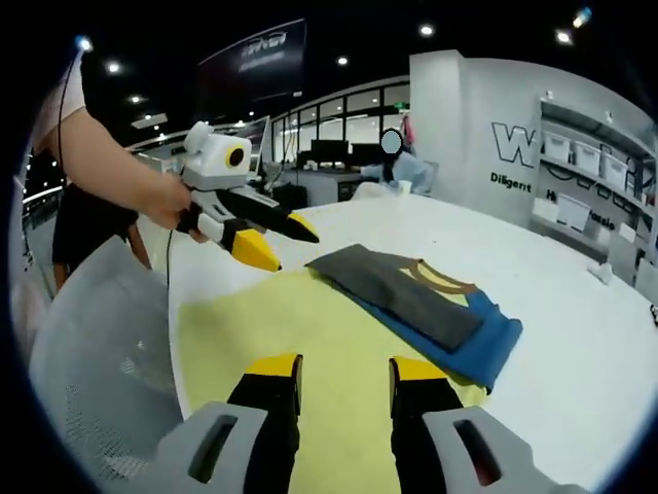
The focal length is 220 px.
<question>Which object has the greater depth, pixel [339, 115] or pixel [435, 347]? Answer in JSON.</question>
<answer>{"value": "pixel [339, 115]"}</answer>
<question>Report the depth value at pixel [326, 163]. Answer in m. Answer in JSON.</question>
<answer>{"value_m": 2.85}</answer>
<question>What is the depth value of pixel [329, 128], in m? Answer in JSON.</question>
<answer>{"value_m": 4.56}</answer>
